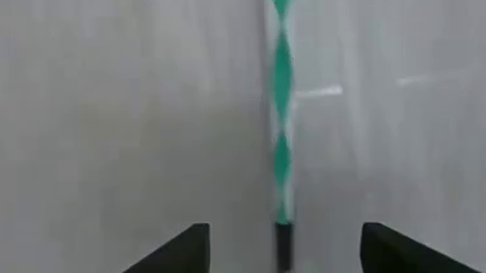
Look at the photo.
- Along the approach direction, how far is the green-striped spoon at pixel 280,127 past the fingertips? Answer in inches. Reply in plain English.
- The fingertips would come level with the green-striped spoon at pixel 280,127 after a forward move of 1.3 inches.
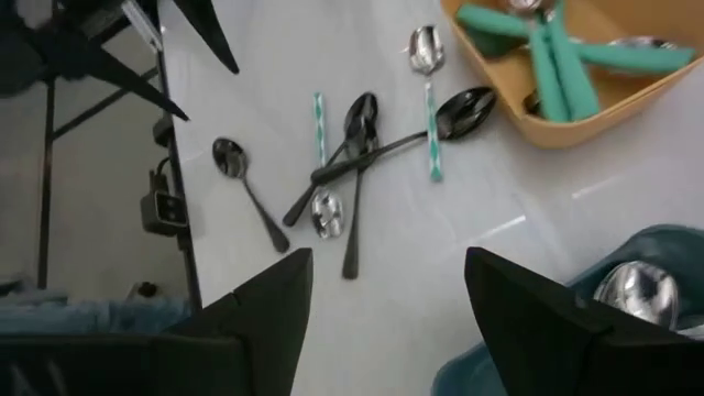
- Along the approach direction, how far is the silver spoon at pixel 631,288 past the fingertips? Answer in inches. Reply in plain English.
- The fingertips would come level with the silver spoon at pixel 631,288 after a forward move of 4.3 inches.
